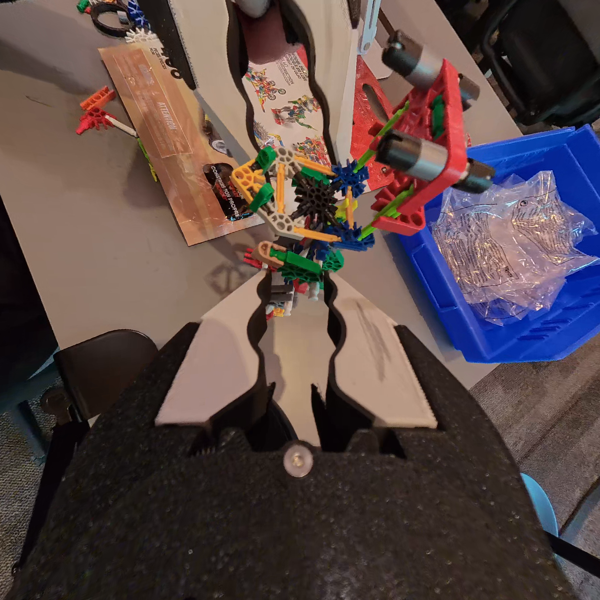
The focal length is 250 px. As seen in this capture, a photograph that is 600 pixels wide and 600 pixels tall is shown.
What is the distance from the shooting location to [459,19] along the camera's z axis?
1.775 metres

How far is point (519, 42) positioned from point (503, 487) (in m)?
1.651

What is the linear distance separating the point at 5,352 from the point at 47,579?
39.3 centimetres

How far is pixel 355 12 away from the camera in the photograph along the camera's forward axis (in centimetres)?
11.1

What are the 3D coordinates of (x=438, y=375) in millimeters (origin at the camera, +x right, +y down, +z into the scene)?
(41, 22, 75)

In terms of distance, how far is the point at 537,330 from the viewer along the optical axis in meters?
0.276

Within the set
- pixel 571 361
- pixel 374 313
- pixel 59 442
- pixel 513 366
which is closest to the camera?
pixel 374 313

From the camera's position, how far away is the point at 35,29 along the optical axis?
273 mm

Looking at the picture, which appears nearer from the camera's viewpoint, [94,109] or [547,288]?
[94,109]

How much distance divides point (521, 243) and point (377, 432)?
369 mm

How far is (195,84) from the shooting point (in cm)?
12.2

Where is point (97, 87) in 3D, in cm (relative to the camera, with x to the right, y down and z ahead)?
(-22.2, -23.2, 27.6)

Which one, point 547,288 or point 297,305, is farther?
point 547,288

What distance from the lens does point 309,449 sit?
61mm

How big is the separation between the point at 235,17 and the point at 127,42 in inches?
11.95

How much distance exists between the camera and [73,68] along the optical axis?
0.273 meters

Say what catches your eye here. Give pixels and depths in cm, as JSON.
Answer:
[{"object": "printed leaflet", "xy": [285, 97], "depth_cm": 33.4}, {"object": "brown card", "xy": [162, 130], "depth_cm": 26.8}, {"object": "black snowflake connector", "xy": [313, 198], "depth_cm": 12.1}]

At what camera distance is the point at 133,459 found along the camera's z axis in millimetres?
55
